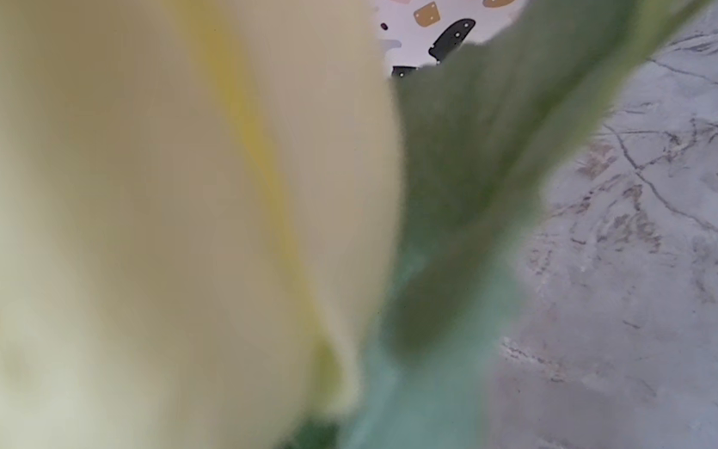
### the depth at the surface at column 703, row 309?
30.2 centimetres

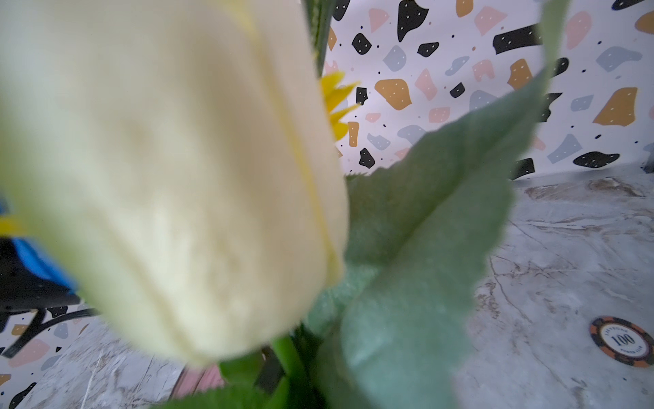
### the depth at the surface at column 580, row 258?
26.9 centimetres

